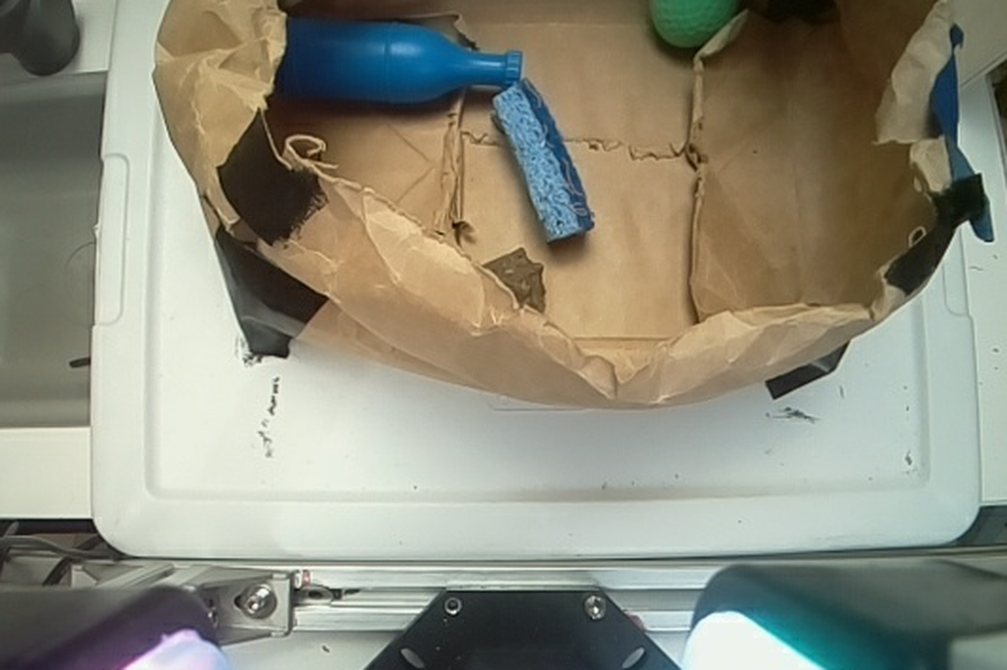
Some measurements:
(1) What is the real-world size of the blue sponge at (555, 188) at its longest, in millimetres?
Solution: ~67 mm
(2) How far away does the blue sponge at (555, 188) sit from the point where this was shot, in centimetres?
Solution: ~25.6 cm
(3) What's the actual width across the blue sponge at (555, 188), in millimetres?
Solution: ~19 mm
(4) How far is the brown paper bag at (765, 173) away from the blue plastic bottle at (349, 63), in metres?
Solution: ~0.193 m
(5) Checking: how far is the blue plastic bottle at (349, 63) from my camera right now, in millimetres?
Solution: ~264 mm
